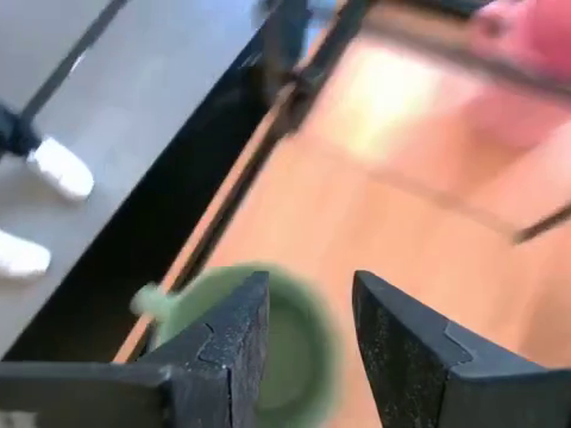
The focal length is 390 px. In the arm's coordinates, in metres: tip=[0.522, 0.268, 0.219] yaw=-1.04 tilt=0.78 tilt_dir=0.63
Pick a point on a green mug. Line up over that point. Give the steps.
Green mug: pixel (300, 376)
Where the gripper would land: (311, 327)
Error right in the picture ≈ -0.006 m
Error up in the picture ≈ -0.022 m
Picture right, in the arm's axes = (cos(yaw), sin(yaw)) = (cos(-1.04), sin(-1.04)) = (0.506, -0.862)
Picture up, in the arm's axes = (-sin(yaw), cos(yaw)) = (0.862, 0.506)
Move = error right * picture right + error up * picture up = -0.006 * (0.506, -0.862) + (-0.022) * (0.862, 0.506) = (-0.022, -0.006) m
Target = tip + move = (0.522, 0.268) + (-0.022, -0.006) = (0.500, 0.262) m
Length of the move = sqrt((-0.022)^2 + (-0.006)^2) = 0.023 m
Already lined up (within 0.02 m)? 0.023 >= 0.02, so no
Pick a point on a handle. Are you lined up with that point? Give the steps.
Handle: pixel (152, 302)
Where the gripper would land: (311, 327)
Error right in the picture ≈ -0.081 m
Error up in the picture ≈ 0.014 m
Picture right, in the arm's axes = (cos(yaw), sin(yaw)) = (cos(-1.04), sin(-1.04)) = (0.506, -0.862)
Picture up, in the arm's axes = (-sin(yaw), cos(yaw)) = (0.862, 0.506)
Move = error right * picture right + error up * picture up = -0.081 * (0.506, -0.862) + 0.014 * (0.862, 0.506) = (-0.029, 0.077) m
Target = tip + move = (0.522, 0.268) + (-0.029, 0.077) = (0.493, 0.345) m
Length of the move = sqrt((-0.029)^2 + 0.077^2) = 0.082 m
Lined up (within 0.02 m)? 0.082 >= 0.02, so no
